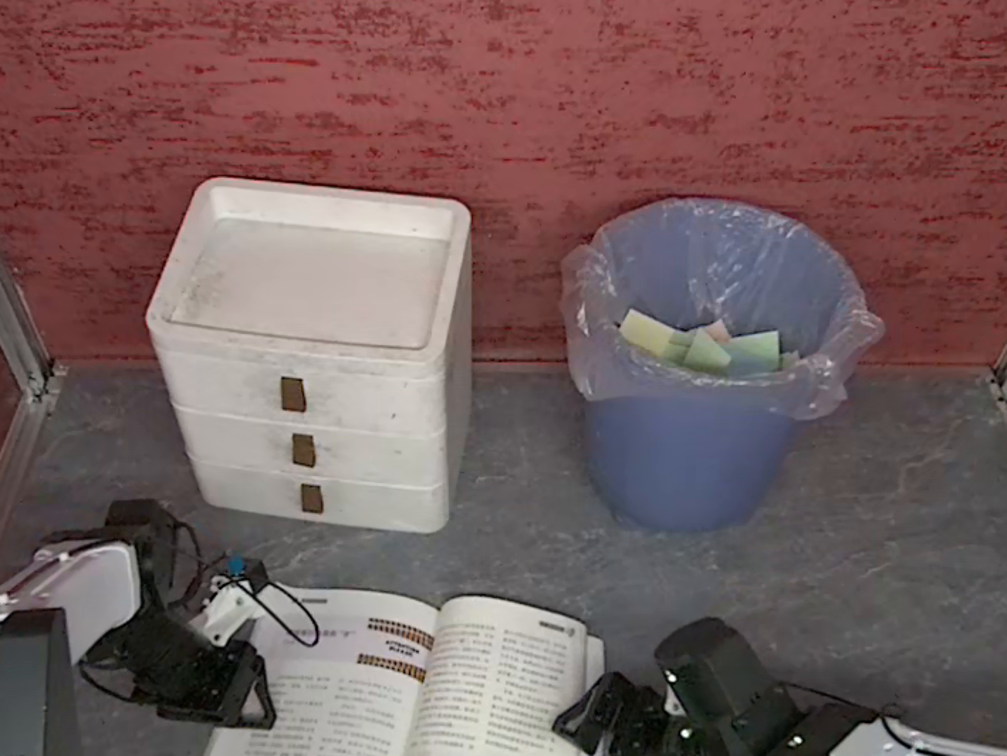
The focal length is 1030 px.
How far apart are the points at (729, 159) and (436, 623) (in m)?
0.55
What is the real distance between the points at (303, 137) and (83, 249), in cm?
29.9
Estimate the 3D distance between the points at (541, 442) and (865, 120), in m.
0.47
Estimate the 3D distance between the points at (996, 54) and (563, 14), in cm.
41.0
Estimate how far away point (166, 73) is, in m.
0.97
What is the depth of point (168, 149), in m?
1.04
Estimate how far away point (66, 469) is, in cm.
114.0
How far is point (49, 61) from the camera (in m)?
0.97
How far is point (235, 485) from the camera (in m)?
1.06
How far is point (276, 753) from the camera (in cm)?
91.7
